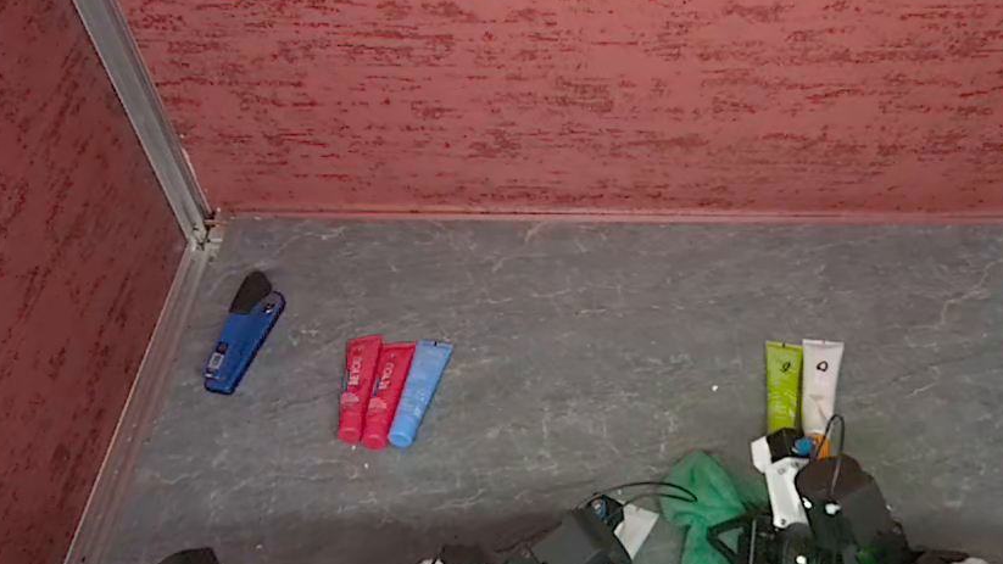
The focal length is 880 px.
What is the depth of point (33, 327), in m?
0.90
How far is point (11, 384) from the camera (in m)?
0.86
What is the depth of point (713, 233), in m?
1.23
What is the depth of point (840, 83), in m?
1.09
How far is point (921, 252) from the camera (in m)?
1.21
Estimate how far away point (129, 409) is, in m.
1.10
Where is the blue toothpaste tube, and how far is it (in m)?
(428, 368), 1.059 m
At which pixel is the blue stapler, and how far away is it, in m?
(257, 307), 1.121 m
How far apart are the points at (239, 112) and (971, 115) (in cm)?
93.8
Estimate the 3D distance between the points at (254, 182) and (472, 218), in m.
0.30
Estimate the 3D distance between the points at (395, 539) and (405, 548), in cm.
1.9
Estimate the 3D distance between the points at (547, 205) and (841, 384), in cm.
47.4
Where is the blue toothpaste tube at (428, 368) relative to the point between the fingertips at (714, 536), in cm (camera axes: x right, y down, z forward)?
-32.1, -16.3, 14.6
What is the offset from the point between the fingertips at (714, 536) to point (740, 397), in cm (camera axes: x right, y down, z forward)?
5.2, -12.9, 14.1
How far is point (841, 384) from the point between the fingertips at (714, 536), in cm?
26.8
